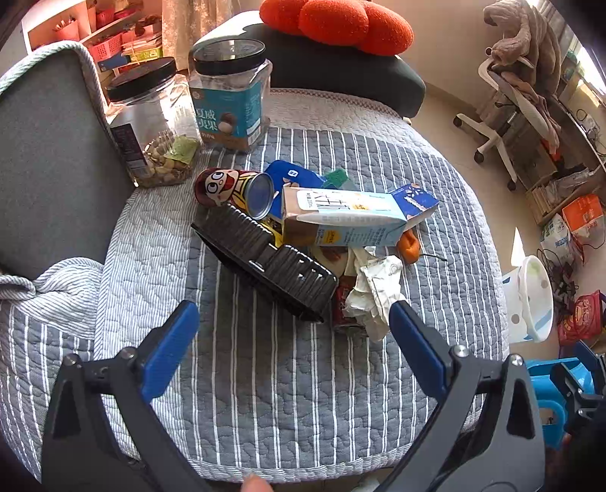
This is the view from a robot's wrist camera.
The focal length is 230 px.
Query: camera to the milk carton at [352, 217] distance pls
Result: 20.0 cm
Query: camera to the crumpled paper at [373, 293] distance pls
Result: 18.2 cm
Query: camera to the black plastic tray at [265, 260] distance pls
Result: 15.1 cm
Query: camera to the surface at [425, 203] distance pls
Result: 29.2 cm
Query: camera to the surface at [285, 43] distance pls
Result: 35.8 cm
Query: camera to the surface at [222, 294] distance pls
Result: 24.4 cm
